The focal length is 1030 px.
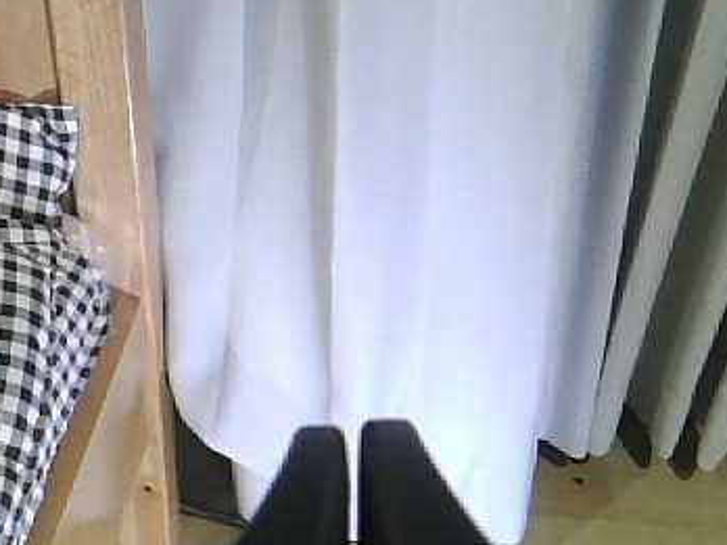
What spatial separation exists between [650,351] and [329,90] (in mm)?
627

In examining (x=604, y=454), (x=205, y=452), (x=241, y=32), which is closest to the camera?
(x=241, y=32)

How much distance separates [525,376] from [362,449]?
3.273 feet

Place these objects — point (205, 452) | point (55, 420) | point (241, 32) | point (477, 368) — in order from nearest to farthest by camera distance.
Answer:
1. point (55, 420)
2. point (241, 32)
3. point (477, 368)
4. point (205, 452)

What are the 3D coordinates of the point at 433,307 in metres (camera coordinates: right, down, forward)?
(0.071, 0.036, 1.056)

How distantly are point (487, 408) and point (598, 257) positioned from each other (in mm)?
215

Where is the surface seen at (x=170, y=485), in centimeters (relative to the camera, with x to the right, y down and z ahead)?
(-21.4, 23.6, 115.5)

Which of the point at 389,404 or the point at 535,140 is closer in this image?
the point at 535,140

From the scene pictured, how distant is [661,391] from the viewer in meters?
1.324

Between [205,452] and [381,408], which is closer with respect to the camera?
[381,408]

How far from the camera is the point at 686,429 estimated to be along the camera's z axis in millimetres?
1414

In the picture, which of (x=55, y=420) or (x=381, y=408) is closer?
(x=55, y=420)

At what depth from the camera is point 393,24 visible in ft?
2.950

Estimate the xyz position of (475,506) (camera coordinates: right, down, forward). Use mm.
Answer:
(126, 264, 1182)

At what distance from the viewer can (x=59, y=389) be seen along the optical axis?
780mm

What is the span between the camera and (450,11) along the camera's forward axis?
36.01 inches

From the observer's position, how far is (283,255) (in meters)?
1.020

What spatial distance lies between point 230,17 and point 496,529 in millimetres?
652

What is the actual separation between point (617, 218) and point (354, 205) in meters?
0.332

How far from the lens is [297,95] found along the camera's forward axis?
0.946m

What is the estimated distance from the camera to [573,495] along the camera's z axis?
1350 mm

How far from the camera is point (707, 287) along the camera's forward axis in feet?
3.939

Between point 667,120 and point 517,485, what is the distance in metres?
0.432
